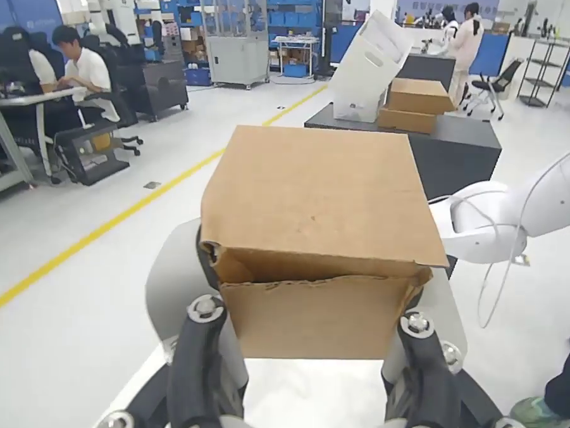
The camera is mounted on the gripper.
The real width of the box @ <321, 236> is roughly 7.9 centimeters.
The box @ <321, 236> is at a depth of 10.0 centimeters.
